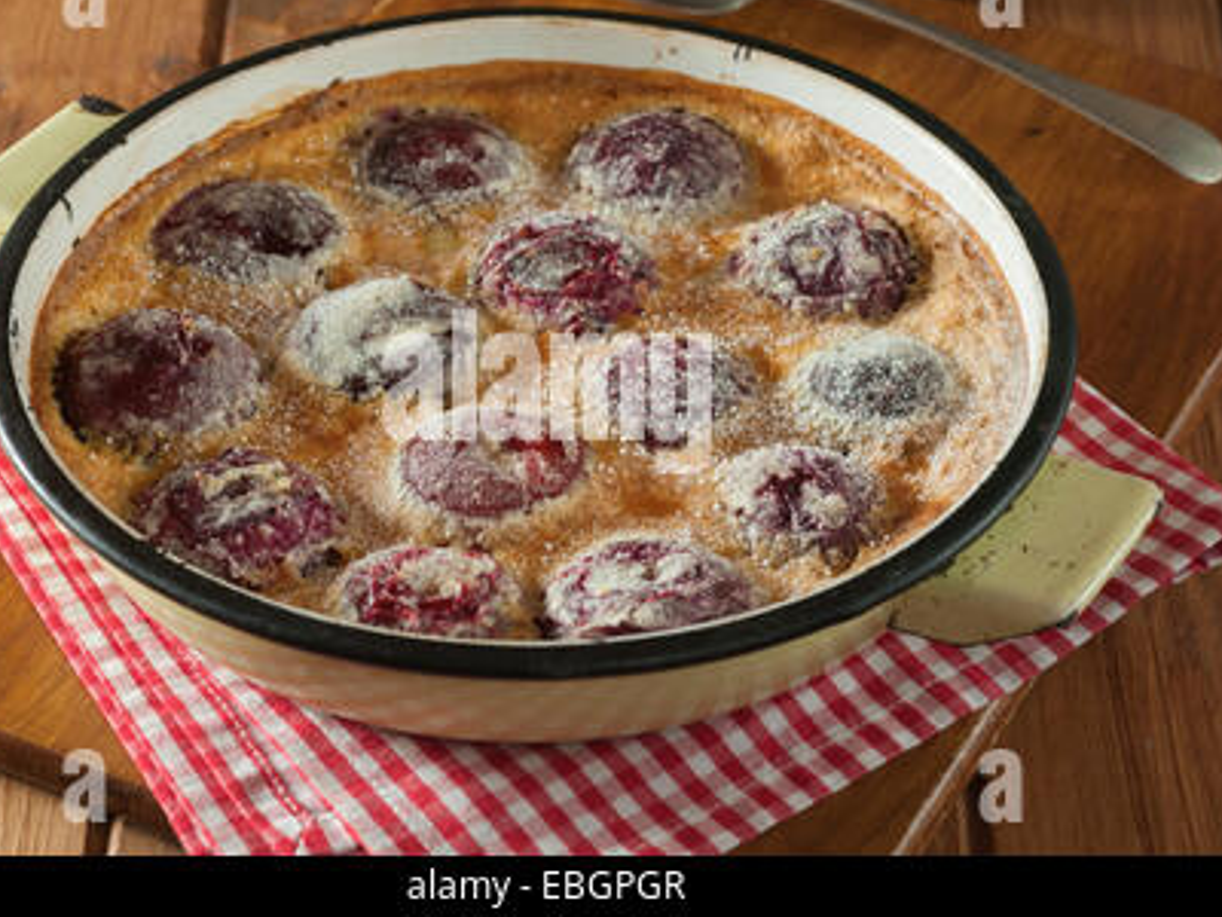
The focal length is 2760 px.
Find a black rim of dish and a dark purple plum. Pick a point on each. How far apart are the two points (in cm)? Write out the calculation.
Black rim of dish: pixel (520, 658), depth: about 57.7 cm
Dark purple plum: pixel (643, 588), depth: about 62.2 cm
Gap in the image plane: about 3.0 cm
Depth gap = 62.2 - 57.7 = 4.5 cm
Total distance = sqrt(gap in the image plane^2 + depth gap^2) = sqrt(3.0^2 + 4.5^2) = 5.4 cm
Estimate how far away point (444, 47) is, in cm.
76.5
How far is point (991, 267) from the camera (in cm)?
70.6
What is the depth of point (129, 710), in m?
0.661
